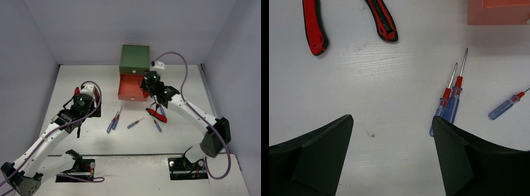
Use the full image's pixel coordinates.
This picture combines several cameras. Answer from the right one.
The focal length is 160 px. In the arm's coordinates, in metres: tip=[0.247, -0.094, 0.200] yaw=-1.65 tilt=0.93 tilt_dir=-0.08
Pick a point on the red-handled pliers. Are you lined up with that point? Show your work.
Red-handled pliers: at (314, 28)
Spot straight below the gripper: (395, 113)
Error right in the picture ≈ -0.167 m
Error up in the picture ≈ 0.173 m
Picture right, in the arm's axes = (cos(yaw), sin(yaw)) = (cos(-1.65), sin(-1.65)) = (-0.079, -0.997)
Picture up, in the arm's axes = (-sin(yaw), cos(yaw)) = (0.997, -0.079)
Move = error right * picture right + error up * picture up = -0.167 * (-0.079, -0.997) + 0.173 * (0.997, -0.079) = (0.186, 0.153) m
Goal = tip + move = (0.247, -0.094) + (0.186, 0.153) = (0.433, 0.059) m
Distance to move = sqrt(0.186^2 + 0.153^2) = 0.241 m
Lined up (within 0.02 m)? 0.241 >= 0.02, so no
